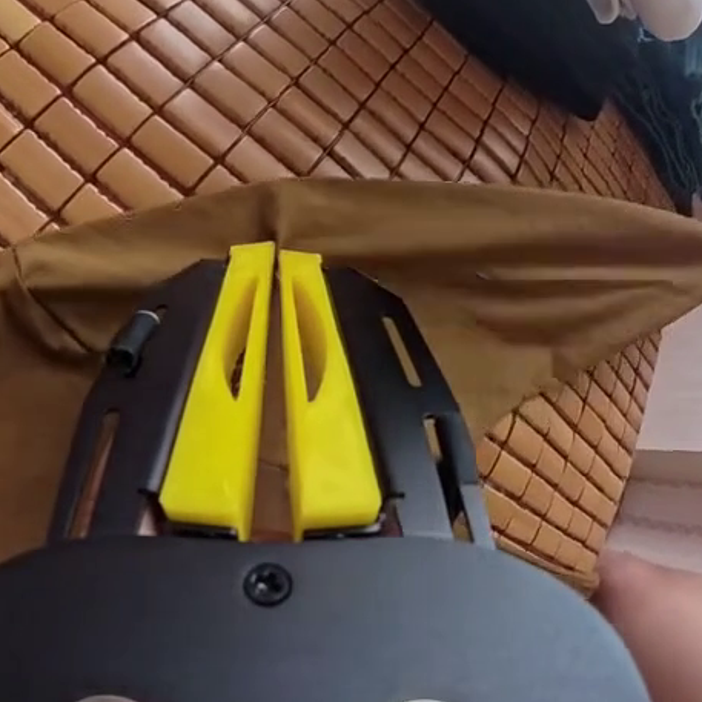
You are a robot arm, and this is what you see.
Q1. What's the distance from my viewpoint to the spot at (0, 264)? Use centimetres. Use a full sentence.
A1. From where the picture was taken, the spot at (0, 264) is about 17.3 centimetres away.

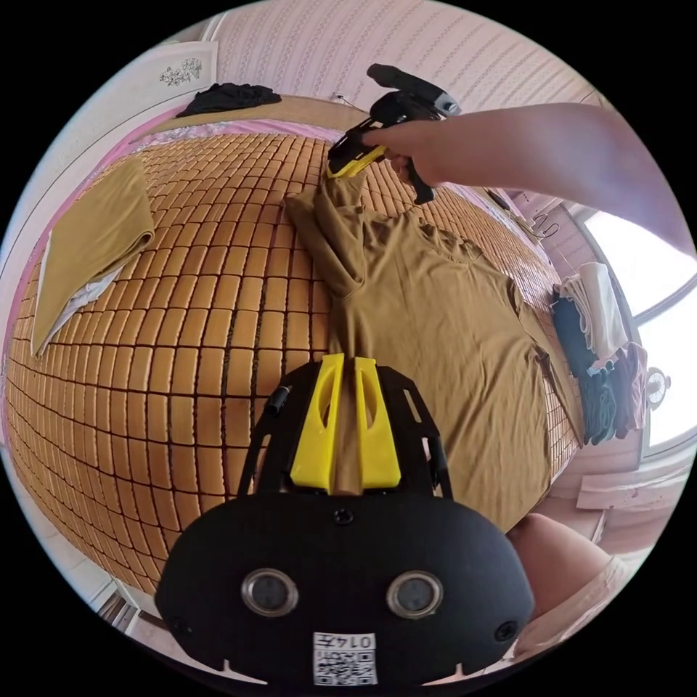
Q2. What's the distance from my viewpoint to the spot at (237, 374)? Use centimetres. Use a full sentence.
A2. From where the picture was taken, the spot at (237, 374) is about 17.9 centimetres away.

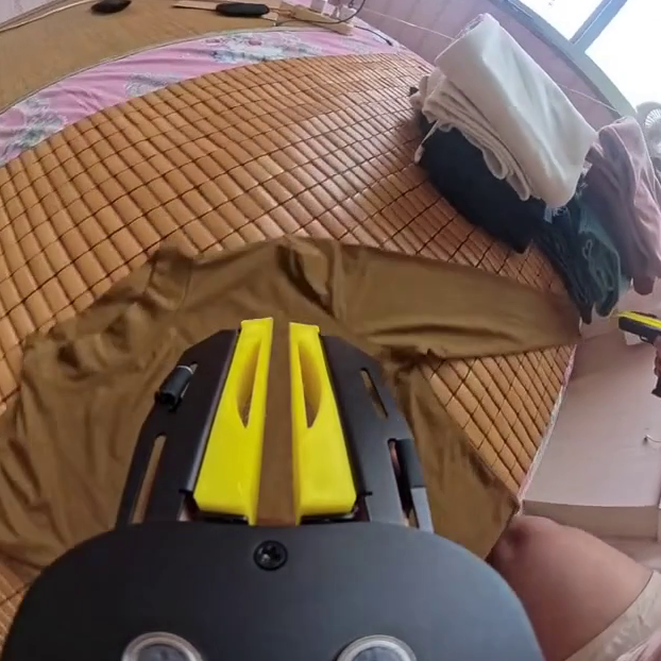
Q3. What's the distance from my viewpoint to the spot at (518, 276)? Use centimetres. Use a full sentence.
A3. From where the picture was taken, the spot at (518, 276) is about 65.0 centimetres away.

